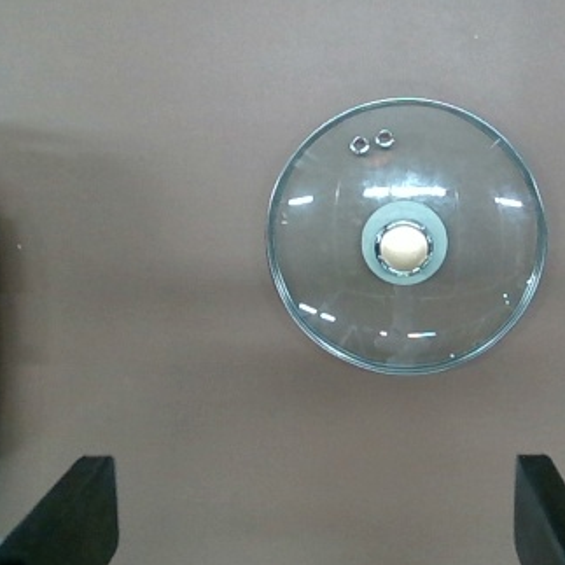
[request] How far would my fingertips travel in a straight line to get to the lid seen at (x=408, y=245)?
[a] 77.6 centimeters
[b] 40.0 centimeters
[reply] b
